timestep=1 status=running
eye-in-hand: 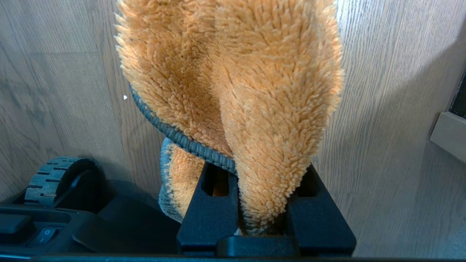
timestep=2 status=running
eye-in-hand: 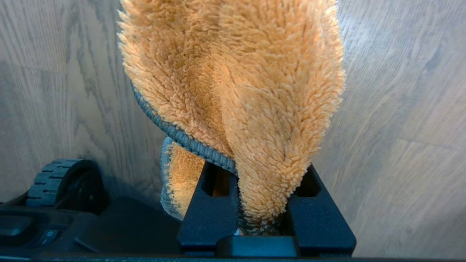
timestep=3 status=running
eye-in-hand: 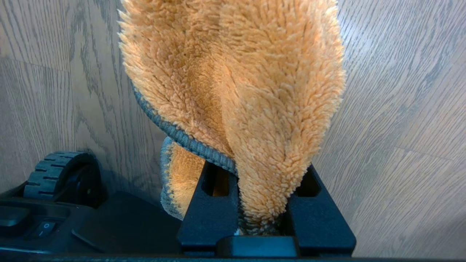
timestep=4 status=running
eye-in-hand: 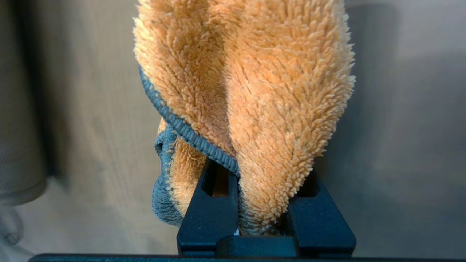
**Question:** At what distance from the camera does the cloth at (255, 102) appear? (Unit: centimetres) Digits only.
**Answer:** 6.8

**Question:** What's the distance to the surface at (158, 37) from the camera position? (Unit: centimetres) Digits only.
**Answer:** 6.6

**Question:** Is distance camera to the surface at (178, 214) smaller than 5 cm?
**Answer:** nope

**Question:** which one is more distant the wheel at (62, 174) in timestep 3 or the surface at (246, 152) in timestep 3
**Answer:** wheel at (62, 174) in timestep 3

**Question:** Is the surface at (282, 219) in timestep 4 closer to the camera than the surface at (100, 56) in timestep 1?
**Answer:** yep

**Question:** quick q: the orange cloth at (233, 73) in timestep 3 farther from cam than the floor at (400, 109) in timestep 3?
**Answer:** nope

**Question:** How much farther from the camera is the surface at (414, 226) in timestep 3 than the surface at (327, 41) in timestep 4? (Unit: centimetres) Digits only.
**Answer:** 48.2

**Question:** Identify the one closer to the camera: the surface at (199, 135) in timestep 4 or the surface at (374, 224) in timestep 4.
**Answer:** surface at (199, 135) in timestep 4

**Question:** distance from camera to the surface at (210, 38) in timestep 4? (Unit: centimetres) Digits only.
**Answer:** 7.0

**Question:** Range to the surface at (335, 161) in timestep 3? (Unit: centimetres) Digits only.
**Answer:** 47.0

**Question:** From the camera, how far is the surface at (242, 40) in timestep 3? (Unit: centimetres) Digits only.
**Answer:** 6.3

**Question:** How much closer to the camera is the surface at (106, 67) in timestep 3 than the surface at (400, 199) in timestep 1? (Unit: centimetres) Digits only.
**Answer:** 10.2

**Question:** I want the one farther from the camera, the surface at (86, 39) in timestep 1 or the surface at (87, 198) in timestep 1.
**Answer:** surface at (87, 198) in timestep 1

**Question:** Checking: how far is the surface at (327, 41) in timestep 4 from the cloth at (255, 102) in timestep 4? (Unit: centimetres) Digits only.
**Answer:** 2.5

